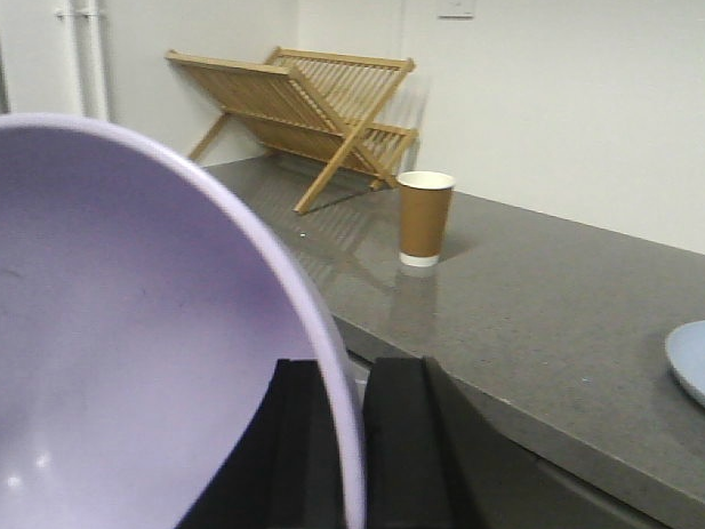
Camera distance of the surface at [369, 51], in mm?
1327 millimeters
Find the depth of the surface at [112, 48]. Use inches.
45.5 inches
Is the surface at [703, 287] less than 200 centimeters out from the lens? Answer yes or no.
yes
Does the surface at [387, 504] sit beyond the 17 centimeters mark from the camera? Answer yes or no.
no
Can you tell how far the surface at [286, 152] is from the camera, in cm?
149.0 centimeters
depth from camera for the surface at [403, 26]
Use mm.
1245 millimeters
